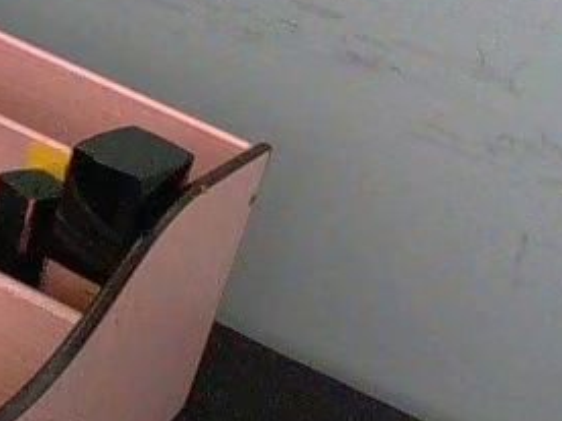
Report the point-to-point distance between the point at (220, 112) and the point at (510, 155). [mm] about 153 mm
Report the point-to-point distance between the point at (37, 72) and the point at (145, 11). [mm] about 101 mm
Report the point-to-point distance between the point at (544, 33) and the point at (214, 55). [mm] about 166 mm
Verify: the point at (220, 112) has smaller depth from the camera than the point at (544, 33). nope
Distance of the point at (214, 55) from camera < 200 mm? nope
